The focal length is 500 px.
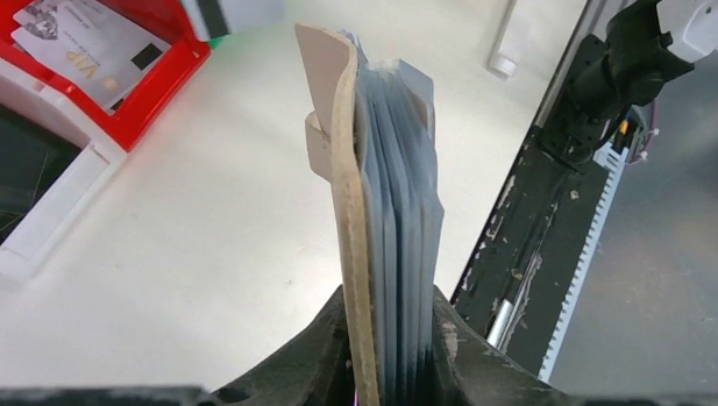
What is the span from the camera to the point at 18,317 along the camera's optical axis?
38.4 cm

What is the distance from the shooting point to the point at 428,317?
0.307 feet

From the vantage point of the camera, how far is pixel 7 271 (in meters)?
0.357

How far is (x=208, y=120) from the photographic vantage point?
0.471 meters

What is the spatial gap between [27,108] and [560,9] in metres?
0.601

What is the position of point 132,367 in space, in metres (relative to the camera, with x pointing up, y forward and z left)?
(-0.127, 0.394, 0.175)

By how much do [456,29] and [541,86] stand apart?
0.409 ft

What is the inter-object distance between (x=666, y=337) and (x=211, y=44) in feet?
1.884

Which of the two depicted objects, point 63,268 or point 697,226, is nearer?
point 63,268

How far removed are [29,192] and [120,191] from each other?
6.2 centimetres

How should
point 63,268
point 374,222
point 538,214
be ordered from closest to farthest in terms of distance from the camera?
point 374,222 < point 63,268 < point 538,214

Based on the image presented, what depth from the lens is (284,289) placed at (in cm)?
44.5

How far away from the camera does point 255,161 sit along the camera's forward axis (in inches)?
18.59

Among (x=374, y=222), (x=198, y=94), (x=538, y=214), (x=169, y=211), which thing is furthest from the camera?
(x=538, y=214)

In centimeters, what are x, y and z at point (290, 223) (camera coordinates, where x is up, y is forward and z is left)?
(-1.9, 46.4, 6.2)

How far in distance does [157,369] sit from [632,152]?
58.1cm

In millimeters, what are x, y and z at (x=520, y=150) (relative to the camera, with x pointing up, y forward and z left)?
(60, 571, -186)

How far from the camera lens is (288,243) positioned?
18.02 inches

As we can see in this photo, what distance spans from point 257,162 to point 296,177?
0.122 ft

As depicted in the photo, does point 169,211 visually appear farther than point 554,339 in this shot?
No

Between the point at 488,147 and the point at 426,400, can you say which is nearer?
the point at 426,400

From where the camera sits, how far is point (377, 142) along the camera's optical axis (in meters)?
0.088

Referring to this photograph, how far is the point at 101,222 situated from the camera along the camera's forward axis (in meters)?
0.420
